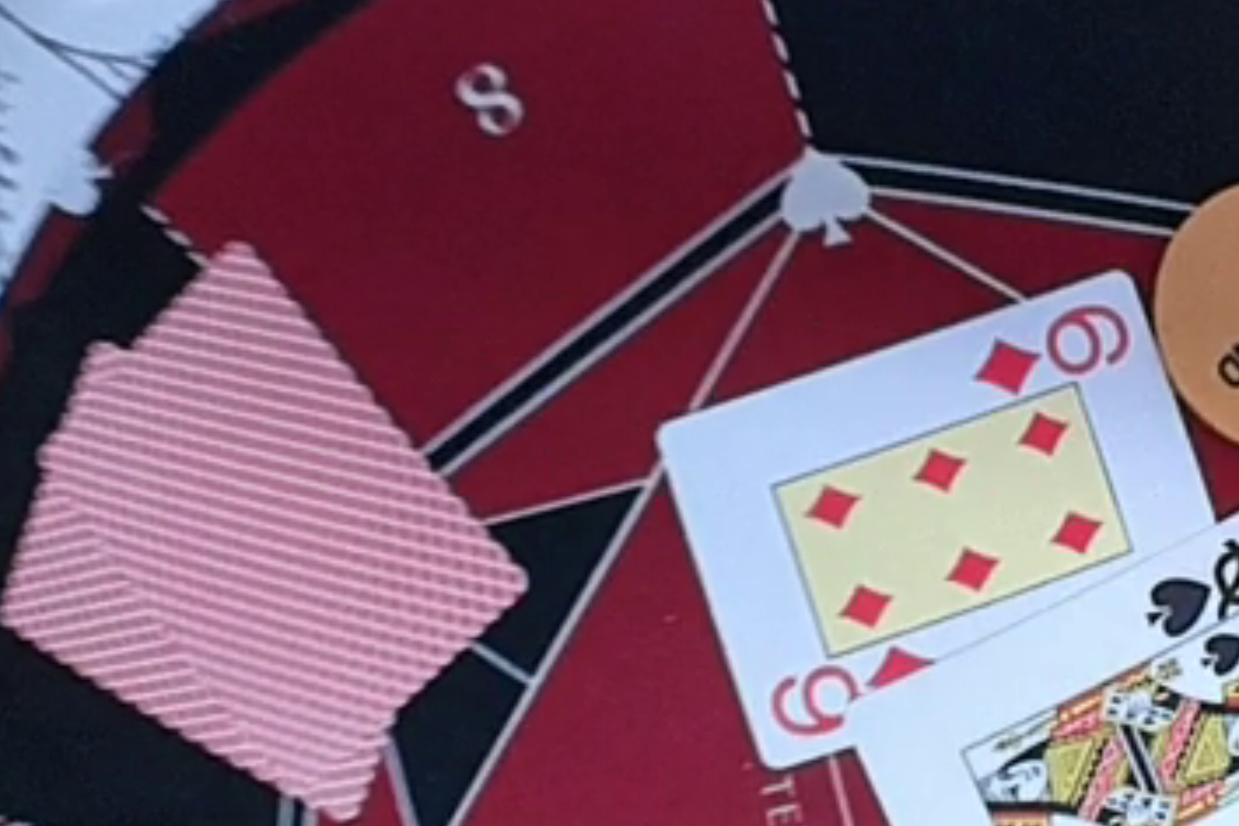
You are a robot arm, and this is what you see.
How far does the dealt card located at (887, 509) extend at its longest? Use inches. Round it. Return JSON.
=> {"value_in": 3}
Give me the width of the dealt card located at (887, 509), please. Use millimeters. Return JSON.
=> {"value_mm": 51}
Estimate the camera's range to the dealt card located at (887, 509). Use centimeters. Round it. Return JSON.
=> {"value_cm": 20}
